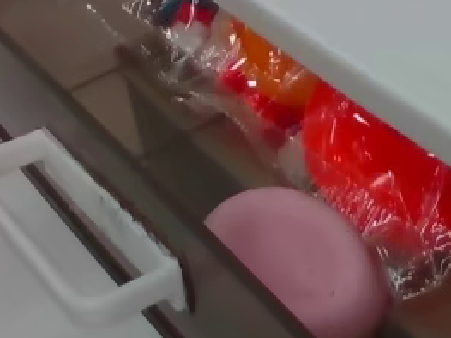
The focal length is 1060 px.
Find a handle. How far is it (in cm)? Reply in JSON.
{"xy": [160, 283], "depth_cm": 34.1}
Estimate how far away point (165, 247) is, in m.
0.348
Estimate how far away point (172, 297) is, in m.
0.348
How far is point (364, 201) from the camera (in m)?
0.383
